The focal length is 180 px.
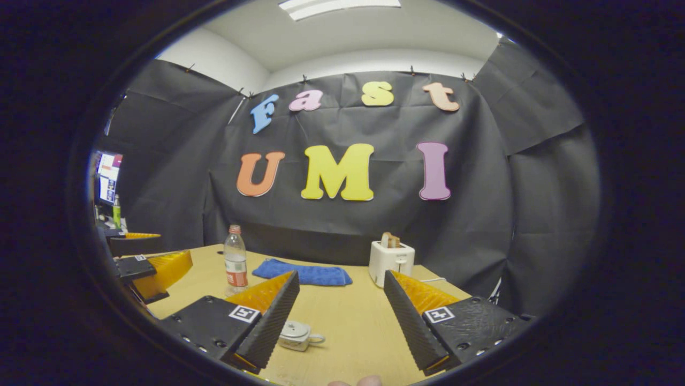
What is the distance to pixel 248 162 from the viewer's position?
36.89 inches

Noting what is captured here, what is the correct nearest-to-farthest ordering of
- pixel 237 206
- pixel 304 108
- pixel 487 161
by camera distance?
pixel 487 161 → pixel 237 206 → pixel 304 108

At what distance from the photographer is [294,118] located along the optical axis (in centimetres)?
94.5

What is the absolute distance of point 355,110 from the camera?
871 mm

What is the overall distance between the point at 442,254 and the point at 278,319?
789 mm

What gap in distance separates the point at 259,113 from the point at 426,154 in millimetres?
1194

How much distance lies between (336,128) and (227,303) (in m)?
0.946

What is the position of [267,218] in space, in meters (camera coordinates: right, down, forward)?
(-0.410, 0.125, 0.832)

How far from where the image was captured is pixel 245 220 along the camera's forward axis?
0.847 m

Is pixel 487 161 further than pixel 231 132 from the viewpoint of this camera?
No

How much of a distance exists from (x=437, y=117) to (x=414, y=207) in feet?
1.915

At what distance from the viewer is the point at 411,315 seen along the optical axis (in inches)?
2.77

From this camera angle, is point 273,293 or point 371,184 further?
point 371,184

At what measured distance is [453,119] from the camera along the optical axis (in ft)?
2.288

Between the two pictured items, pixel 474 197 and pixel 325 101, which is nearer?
pixel 474 197

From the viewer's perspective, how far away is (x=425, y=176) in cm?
69.0

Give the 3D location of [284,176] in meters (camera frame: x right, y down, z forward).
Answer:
(-0.323, -0.127, 0.868)

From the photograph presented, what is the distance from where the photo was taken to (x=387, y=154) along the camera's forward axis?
0.774 metres

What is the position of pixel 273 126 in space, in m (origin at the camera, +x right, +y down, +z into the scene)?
(-0.474, -0.531, 0.971)

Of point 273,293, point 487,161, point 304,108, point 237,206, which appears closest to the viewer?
point 273,293

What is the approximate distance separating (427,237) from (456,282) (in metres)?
0.321

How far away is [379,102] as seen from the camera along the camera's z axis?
0.855 meters

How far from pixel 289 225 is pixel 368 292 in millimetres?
523
